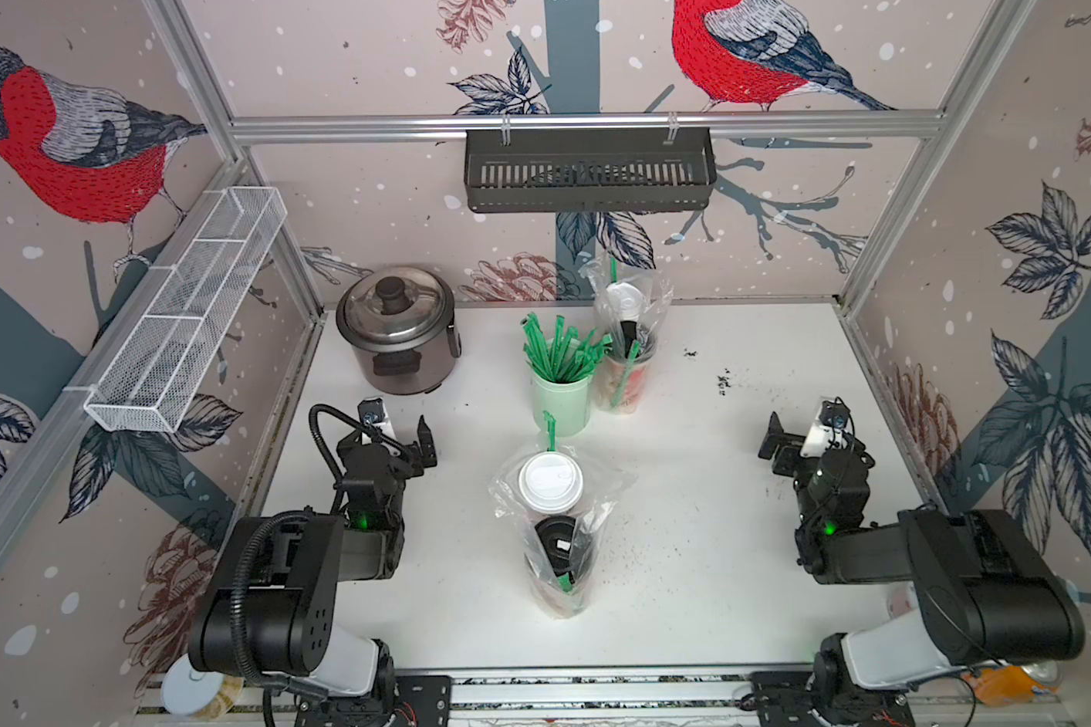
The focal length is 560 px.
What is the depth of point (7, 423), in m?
0.594
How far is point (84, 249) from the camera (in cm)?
69.2
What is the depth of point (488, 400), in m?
1.082
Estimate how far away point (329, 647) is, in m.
0.490
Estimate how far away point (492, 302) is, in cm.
127.9
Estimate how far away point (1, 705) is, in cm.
58.7
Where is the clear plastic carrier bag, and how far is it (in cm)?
(631, 300), 99.2 cm
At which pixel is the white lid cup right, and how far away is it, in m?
(628, 298), 0.996 m
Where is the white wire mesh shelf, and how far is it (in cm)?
(234, 224), 93.1 cm
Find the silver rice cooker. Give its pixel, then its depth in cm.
(402, 331), 93.8 cm
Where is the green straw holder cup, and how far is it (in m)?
(569, 402), 0.964 m
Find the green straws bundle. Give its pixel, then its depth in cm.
(565, 356), 98.0 cm
